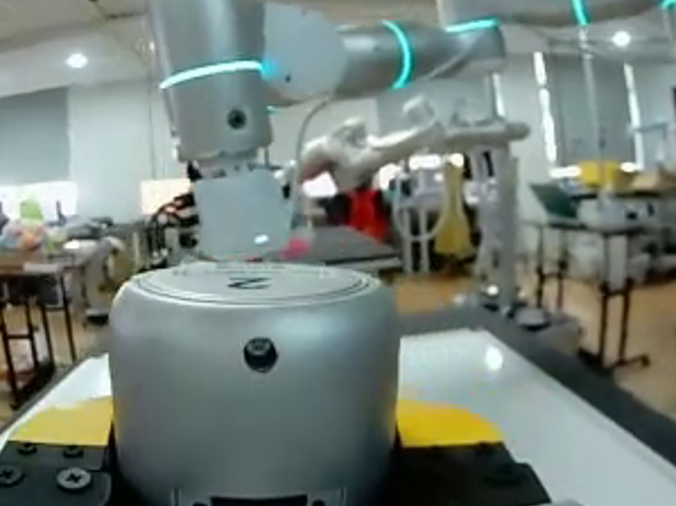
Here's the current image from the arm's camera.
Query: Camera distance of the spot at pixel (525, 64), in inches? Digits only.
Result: 184.8
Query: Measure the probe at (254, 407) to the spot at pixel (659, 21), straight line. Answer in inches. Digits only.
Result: 219.6
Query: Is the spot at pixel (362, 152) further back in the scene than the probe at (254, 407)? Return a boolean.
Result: True
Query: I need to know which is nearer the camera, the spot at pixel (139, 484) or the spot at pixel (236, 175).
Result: spot at pixel (139, 484)
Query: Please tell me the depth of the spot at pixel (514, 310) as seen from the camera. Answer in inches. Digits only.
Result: 88.0
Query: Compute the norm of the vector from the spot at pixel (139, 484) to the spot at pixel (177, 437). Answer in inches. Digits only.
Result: 0.6
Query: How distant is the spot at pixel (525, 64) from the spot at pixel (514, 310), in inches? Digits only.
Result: 140.8
